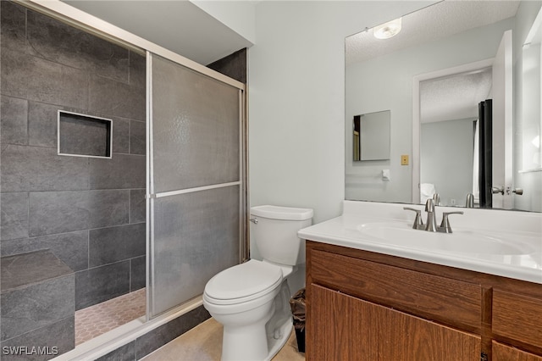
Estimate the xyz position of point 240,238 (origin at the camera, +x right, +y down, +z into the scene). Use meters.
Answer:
(-0.27, 0.50, 2.11)

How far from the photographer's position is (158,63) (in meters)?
1.50

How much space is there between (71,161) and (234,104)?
1296 millimetres

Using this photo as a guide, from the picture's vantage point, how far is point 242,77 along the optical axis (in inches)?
83.3

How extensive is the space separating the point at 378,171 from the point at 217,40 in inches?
63.0

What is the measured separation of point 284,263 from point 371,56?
1413 mm

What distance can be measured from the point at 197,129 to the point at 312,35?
3.41 ft

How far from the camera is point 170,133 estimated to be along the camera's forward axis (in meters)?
1.57

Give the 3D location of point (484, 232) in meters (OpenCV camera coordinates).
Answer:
(0.96, 0.23, 1.09)

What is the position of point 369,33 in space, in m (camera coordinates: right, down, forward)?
(0.61, -0.90, 1.50)

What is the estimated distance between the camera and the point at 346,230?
3.71 ft

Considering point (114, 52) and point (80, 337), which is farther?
point (114, 52)

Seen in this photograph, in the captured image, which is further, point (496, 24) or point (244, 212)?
point (244, 212)

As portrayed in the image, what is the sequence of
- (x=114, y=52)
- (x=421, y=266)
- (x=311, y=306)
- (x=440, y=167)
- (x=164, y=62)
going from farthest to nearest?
(x=114, y=52) > (x=164, y=62) > (x=440, y=167) > (x=311, y=306) > (x=421, y=266)

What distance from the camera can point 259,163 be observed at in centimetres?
202

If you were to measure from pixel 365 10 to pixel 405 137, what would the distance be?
0.83m

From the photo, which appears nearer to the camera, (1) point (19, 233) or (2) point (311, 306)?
(2) point (311, 306)

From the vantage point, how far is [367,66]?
1.52 meters

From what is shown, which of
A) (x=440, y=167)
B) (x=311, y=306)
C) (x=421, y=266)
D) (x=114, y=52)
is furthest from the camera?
(x=114, y=52)

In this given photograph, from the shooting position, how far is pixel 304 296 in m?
1.55

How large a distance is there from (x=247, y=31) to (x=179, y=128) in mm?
991

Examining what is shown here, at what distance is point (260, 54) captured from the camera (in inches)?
78.4

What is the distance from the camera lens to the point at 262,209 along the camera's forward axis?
1.75 metres
